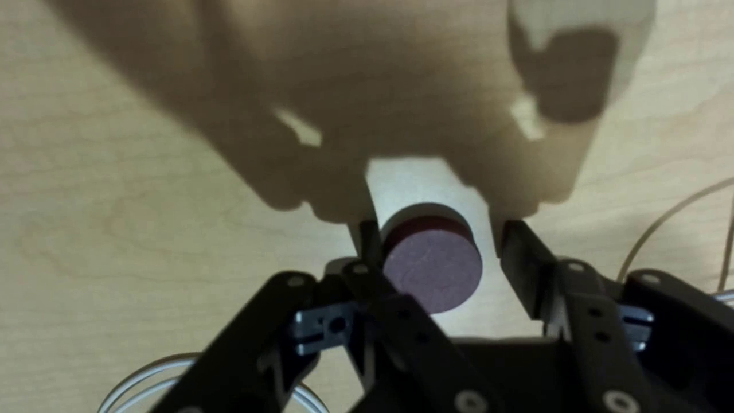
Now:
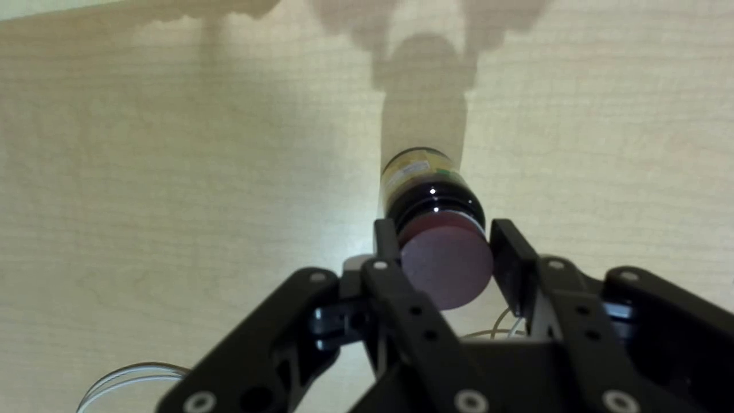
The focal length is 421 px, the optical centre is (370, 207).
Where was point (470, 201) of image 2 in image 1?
moved
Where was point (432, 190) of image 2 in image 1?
moved
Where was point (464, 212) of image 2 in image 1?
moved
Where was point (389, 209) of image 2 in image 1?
moved
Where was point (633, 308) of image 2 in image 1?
on the gripper
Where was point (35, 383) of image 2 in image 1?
out of view
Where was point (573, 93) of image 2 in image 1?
out of view
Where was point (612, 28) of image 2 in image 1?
out of view
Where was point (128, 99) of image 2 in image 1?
out of view
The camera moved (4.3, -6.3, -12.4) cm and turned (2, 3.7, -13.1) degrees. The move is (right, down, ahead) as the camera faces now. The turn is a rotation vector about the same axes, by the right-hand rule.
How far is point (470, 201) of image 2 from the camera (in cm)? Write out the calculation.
Match in image 1: it moved, so can't triangulate
Estimated depth: about 18.5 cm
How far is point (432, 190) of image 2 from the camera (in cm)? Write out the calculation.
Match in image 1: it moved, so can't triangulate
Estimated depth: about 18.2 cm
